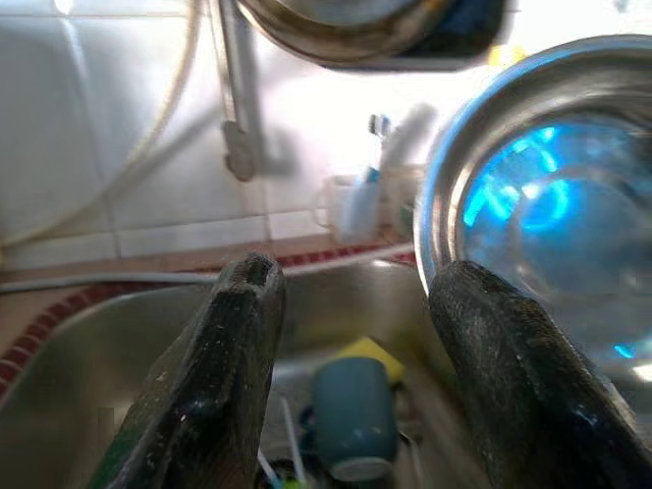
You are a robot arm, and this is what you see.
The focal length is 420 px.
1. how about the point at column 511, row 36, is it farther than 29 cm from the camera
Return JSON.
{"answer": true}
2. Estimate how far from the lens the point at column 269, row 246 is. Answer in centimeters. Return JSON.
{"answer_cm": 54.1}
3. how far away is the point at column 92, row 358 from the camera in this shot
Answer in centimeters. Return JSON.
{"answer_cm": 41.6}
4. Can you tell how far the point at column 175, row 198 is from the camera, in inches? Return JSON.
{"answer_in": 20.0}
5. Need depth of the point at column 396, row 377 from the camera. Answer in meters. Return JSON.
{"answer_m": 0.493}
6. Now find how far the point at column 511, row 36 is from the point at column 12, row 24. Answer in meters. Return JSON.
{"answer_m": 0.597}
